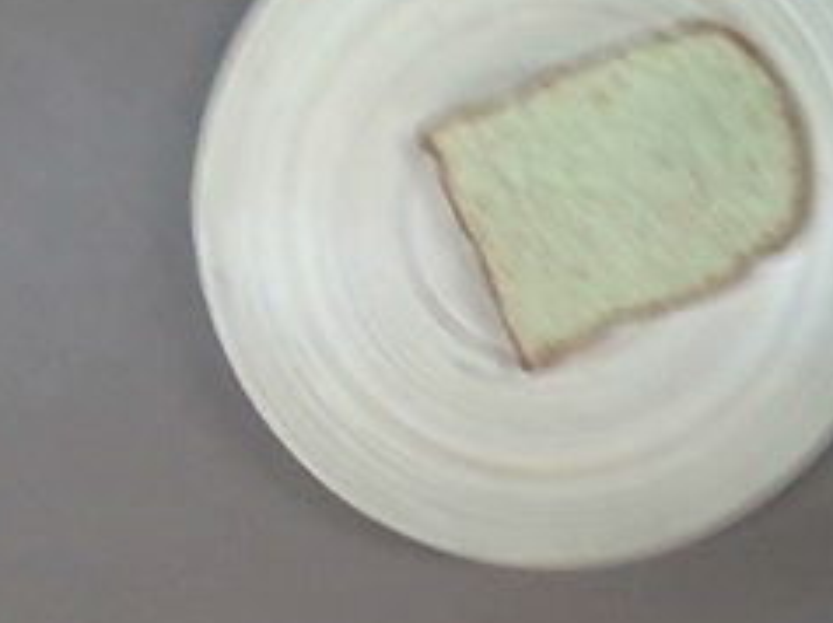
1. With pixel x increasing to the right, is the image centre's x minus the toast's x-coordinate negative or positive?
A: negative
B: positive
A: negative
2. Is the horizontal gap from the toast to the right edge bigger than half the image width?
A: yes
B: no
B: no
